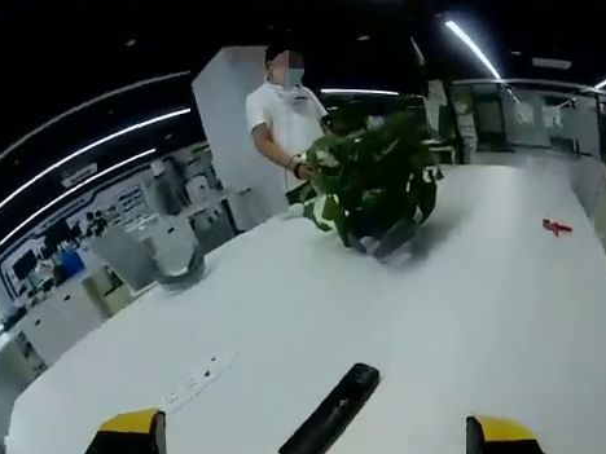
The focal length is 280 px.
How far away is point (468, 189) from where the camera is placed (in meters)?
0.835

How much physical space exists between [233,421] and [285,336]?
0.509ft

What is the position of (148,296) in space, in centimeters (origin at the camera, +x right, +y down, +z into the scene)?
(-45.9, 18.5, 69.5)

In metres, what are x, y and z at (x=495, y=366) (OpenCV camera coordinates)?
(0.224, 0.151, 0.228)

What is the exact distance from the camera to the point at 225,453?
226 millimetres

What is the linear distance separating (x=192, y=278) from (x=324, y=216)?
38.6 centimetres

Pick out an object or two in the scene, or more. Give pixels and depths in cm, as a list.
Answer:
- remote (332, 415): 23.7 cm

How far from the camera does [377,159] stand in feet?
1.758

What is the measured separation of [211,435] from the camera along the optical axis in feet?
0.830

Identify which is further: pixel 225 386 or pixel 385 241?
pixel 385 241

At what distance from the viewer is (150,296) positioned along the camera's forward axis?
2.260 ft

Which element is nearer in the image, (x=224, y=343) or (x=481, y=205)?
(x=224, y=343)

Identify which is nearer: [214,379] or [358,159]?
[214,379]

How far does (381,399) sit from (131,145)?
409.0 centimetres

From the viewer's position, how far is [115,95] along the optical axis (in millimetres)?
2855

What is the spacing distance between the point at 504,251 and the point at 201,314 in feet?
2.043

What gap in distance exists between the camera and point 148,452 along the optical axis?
5.6 centimetres

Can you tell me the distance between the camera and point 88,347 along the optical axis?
0.533 meters
